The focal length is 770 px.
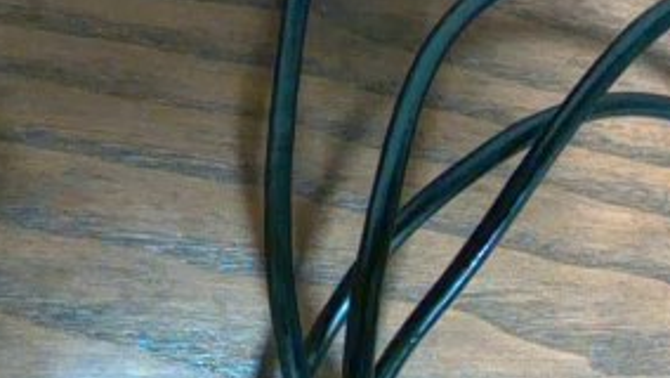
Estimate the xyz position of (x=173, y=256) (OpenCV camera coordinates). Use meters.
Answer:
(-0.030, 0.012, 0.140)

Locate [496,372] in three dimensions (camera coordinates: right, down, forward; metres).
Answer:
(0.034, 0.039, 0.161)

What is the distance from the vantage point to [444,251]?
0.155 meters

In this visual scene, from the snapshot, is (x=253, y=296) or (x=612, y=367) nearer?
(x=253, y=296)

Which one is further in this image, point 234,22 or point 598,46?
point 598,46

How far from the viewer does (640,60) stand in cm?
16.4

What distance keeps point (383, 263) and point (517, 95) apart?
0.152 ft

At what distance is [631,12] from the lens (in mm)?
162

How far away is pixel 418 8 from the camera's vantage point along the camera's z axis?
0.489 feet

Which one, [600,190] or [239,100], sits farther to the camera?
[600,190]

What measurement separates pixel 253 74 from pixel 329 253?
3.7 centimetres

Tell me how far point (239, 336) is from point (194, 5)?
61mm

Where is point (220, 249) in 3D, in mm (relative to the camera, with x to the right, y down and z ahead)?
(-21, 11, 142)

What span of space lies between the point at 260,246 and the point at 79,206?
33mm

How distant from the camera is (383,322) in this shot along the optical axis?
15.3 centimetres

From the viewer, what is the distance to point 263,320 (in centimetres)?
14.6

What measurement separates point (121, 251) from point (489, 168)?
7.1cm

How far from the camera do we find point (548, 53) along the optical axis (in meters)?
0.158

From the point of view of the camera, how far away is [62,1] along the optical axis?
0.131 meters

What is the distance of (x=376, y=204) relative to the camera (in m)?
0.139
